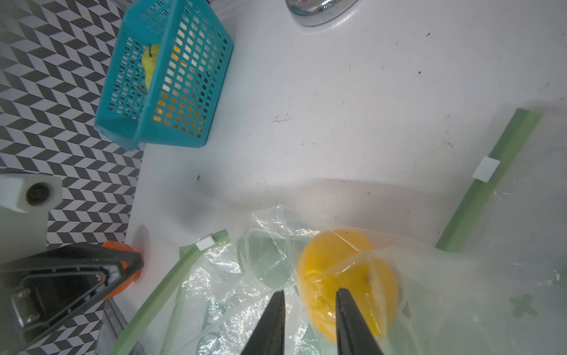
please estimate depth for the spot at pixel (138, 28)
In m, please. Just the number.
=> 0.444
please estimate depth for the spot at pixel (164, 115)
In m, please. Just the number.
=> 0.281
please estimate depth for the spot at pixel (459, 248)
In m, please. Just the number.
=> 0.139
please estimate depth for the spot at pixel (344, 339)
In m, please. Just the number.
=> 0.075
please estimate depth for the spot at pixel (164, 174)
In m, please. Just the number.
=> 0.433
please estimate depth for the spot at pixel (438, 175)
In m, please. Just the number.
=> 0.154
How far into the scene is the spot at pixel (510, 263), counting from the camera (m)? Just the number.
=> 0.125
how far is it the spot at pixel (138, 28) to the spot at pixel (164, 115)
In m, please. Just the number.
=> 0.330
